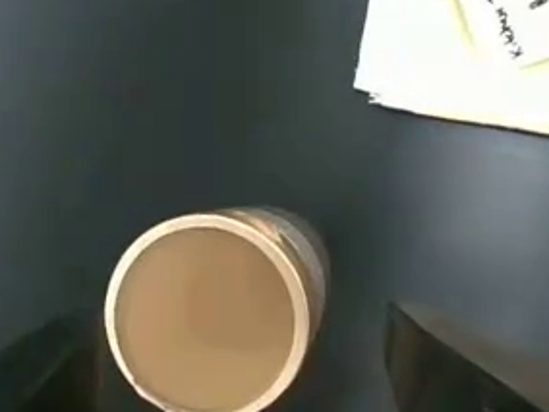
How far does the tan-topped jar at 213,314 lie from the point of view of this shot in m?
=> About 0.18 m.
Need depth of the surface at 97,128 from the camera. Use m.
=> It's about 0.29 m away.
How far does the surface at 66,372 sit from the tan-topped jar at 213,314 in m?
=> Just about 0.10 m.
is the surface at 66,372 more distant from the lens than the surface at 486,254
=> No
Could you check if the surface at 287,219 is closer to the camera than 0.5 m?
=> Yes
